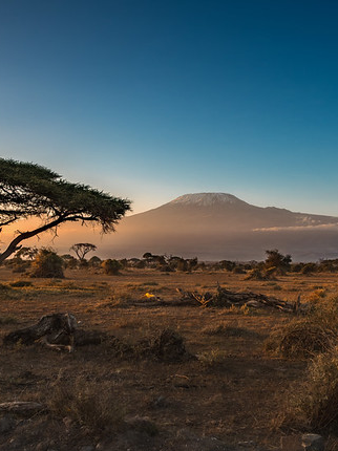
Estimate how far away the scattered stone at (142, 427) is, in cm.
416.0
